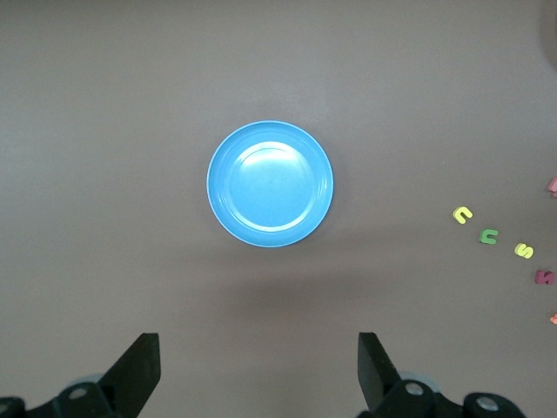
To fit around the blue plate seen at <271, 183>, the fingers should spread 198 millimetres.
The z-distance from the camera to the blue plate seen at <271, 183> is 542 millimetres.
